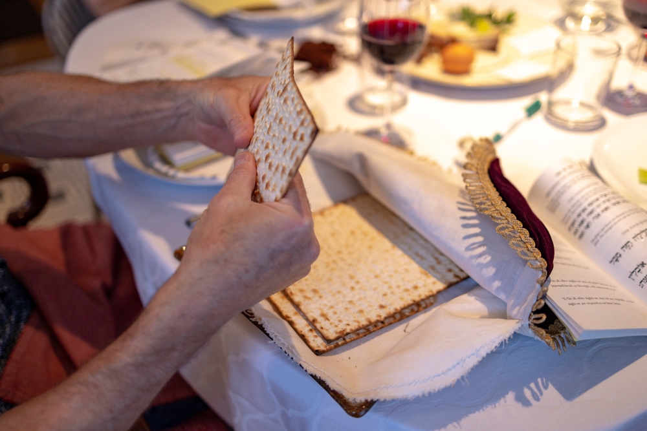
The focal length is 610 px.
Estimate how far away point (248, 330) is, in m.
0.64
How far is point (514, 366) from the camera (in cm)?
60.4
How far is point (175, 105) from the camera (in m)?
0.81
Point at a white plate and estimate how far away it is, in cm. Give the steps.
Location: (495, 62)
Endpoints: (405, 72), (552, 46)
Size in the image = sqrt((552 - 405)^2 + (72 - 46)^2) = 149 px
Physical size: about 24.7 cm
Depth = focal length * physical size / size in the image = 610 * 24.7 / 149 = 101.1 cm
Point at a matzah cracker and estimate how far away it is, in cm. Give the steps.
Location: (362, 276)
Endpoints: (288, 320), (424, 239)
Size in the image = sqrt((424 - 288)^2 + (320 - 239)^2) = 158 px
Physical size: about 17.4 cm
Depth = focal length * physical size / size in the image = 610 * 17.4 / 158 = 67.2 cm
